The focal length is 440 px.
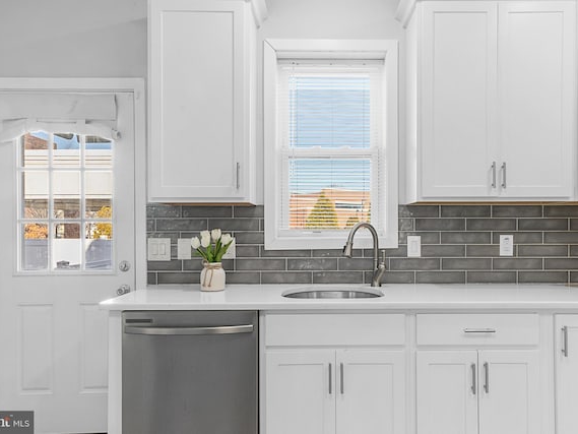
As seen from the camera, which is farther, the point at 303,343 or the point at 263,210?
the point at 263,210

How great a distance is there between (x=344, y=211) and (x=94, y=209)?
149cm

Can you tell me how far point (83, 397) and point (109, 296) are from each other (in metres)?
0.60

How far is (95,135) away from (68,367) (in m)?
1.35

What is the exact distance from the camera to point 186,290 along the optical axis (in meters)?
2.34

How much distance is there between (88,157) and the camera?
2557 mm

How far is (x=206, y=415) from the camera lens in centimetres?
192

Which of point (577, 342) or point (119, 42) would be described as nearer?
point (577, 342)

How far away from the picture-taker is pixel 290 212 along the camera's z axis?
8.65ft

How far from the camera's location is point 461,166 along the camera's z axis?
7.30ft

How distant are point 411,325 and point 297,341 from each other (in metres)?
0.53

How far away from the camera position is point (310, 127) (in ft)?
8.66

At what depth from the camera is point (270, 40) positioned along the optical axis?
254cm

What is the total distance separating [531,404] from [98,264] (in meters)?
2.36

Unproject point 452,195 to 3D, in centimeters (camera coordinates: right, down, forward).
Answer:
(84, -11, 223)

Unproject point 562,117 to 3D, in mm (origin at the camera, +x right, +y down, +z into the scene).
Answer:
(1386, -505, 2209)

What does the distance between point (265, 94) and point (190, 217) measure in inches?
33.1

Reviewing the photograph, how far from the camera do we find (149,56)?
2.20 metres

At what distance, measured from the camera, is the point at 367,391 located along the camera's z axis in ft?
6.42

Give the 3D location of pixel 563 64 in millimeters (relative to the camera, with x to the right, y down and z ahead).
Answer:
(1390, -772, 2207)
